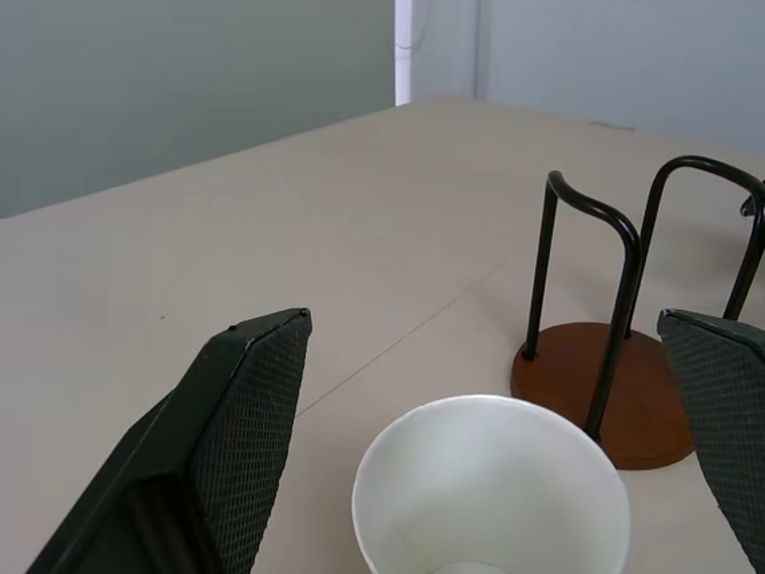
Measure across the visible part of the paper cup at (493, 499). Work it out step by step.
Real size ≈ 7.7 cm
Endpoints: (353, 499), (626, 499)
Size in pixels = 626 - 353 = 273 px
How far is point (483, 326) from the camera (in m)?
0.337
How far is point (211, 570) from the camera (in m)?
0.065
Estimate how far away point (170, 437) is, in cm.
6.1
